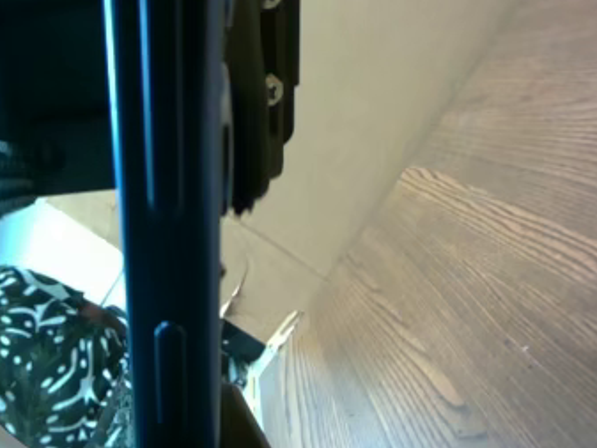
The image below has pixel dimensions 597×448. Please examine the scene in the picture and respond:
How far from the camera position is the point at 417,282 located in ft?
2.24

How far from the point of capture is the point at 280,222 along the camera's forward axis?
0.95m

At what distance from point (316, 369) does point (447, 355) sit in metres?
0.26

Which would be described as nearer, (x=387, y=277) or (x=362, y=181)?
(x=387, y=277)

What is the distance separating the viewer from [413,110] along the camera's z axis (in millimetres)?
953

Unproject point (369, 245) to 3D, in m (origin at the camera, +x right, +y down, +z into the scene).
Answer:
(0.100, 0.031, 0.878)

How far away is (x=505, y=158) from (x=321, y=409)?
0.35m

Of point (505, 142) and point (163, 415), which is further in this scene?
point (505, 142)

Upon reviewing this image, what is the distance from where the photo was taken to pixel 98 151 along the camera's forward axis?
0.14 m

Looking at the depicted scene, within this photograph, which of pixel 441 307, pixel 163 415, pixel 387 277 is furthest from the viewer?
pixel 387 277

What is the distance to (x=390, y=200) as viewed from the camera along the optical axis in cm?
89.8

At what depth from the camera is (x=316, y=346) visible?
0.83m

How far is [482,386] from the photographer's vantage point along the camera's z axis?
0.49 metres

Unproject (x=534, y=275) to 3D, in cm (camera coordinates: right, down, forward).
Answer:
(19.1, 4.2, 51.6)

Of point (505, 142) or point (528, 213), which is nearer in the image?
point (528, 213)

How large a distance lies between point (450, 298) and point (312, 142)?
411mm

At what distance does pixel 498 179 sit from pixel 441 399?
0.835 feet

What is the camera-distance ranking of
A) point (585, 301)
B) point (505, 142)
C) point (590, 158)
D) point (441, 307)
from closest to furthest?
1. point (585, 301)
2. point (590, 158)
3. point (441, 307)
4. point (505, 142)

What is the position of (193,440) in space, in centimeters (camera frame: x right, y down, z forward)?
(-1.2, 2.4, 6.3)

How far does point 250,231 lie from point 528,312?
1.672ft

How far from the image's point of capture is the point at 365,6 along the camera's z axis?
0.91 m

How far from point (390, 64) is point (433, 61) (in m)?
0.07

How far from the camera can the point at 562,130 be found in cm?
60.5
